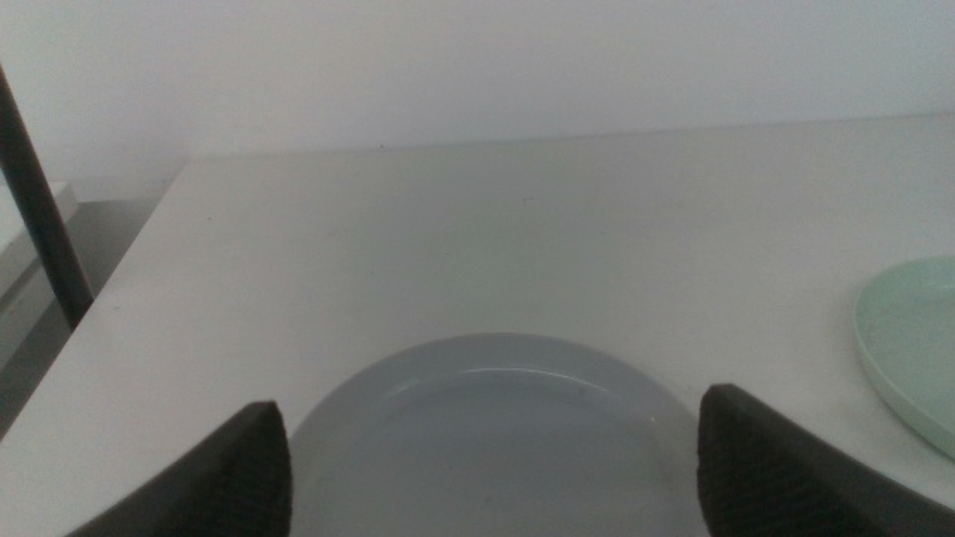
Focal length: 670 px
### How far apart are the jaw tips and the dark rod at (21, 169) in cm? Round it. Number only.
39

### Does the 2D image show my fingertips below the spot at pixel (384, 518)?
no

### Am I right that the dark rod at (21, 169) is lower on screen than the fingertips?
no

